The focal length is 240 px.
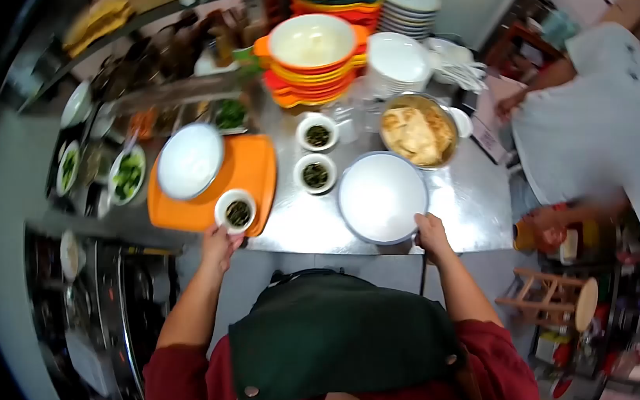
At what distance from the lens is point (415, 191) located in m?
0.486

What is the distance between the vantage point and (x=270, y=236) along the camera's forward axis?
1.935m

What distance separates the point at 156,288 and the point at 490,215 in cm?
144.7

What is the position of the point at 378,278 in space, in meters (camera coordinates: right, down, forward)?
(0.318, 0.431, 1.244)

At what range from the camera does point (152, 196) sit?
0.563 metres

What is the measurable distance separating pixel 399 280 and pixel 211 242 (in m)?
1.121

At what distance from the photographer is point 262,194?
0.564 m

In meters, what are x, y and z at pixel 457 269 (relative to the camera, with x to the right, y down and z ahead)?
(0.255, 0.131, 0.384)

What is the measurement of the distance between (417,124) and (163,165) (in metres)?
0.645

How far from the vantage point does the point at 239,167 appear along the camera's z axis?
0.591 metres

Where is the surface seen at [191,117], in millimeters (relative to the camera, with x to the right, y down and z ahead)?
(-389, -244, 616)

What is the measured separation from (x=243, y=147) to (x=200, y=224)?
0.813 feet

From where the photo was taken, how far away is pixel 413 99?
1.977 feet

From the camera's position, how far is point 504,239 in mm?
535

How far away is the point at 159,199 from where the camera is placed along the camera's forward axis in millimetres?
575

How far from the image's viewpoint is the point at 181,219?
61.2 cm

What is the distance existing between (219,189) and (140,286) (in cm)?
84.1

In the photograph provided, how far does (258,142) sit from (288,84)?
0.168 m
